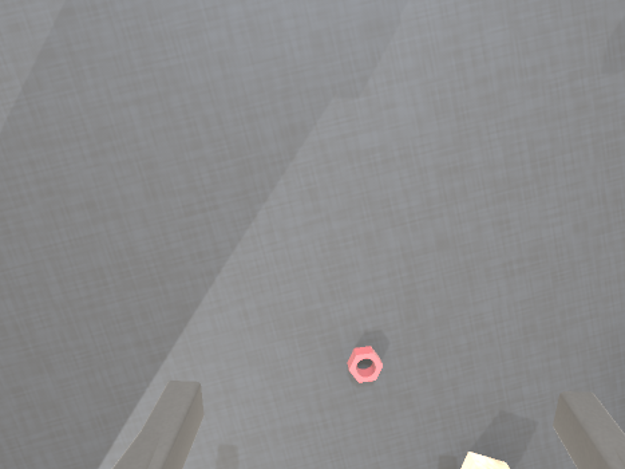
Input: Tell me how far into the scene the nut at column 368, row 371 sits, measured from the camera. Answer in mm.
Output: ~194 mm
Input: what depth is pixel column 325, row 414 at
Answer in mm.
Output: ~201 mm
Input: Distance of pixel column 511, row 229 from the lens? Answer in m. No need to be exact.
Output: ~0.19 m
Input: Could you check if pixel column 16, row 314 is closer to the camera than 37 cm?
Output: yep
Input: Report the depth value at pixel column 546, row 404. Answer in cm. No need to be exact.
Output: ~20 cm
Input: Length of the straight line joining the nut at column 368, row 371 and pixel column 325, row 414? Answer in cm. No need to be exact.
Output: ~3 cm
